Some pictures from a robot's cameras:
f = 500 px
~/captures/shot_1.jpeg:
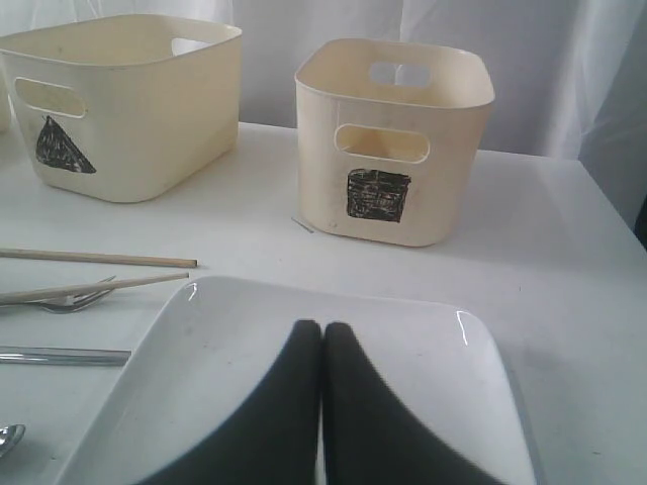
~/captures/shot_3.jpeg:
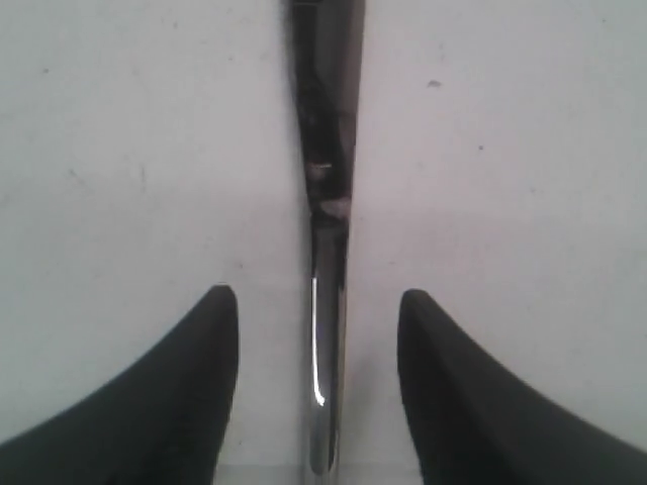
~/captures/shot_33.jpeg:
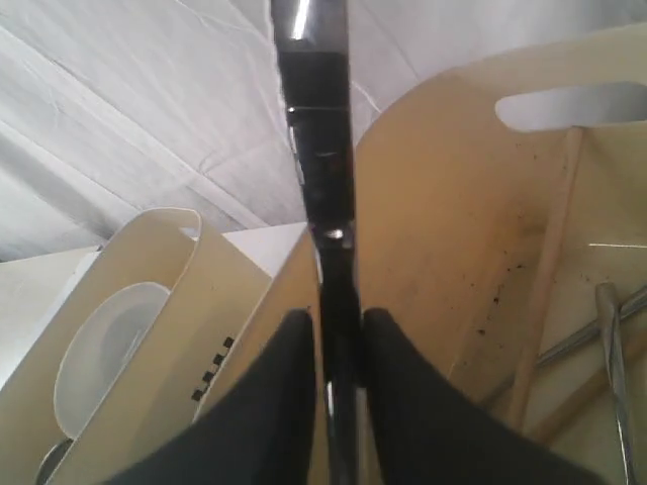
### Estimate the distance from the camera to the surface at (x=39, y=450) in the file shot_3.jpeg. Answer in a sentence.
Its depth is about 61 millimeters.

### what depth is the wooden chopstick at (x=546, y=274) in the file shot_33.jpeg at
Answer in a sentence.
I'd estimate 319 millimeters.

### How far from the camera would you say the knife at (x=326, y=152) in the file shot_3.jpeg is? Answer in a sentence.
That's 117 millimeters.

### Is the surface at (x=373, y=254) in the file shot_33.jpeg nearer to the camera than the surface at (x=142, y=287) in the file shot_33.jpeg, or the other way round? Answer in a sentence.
The surface at (x=373, y=254) in the file shot_33.jpeg is closer.

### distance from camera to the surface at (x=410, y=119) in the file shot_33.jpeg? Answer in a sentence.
I'd estimate 280 millimeters.

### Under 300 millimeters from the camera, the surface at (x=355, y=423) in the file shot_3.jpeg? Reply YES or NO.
YES

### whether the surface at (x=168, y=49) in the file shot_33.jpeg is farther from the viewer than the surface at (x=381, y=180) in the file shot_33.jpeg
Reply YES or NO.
YES

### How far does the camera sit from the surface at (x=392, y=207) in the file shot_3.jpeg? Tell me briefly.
127 millimeters from the camera.

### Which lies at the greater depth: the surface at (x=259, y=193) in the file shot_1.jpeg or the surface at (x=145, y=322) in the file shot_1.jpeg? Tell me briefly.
The surface at (x=259, y=193) in the file shot_1.jpeg.

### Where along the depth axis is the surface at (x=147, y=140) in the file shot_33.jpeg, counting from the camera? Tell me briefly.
620 millimeters from the camera.

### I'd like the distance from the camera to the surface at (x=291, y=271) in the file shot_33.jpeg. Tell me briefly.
Around 246 millimeters.

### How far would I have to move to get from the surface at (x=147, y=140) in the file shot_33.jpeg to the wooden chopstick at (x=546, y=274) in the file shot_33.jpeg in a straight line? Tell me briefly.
Close to 487 millimeters.

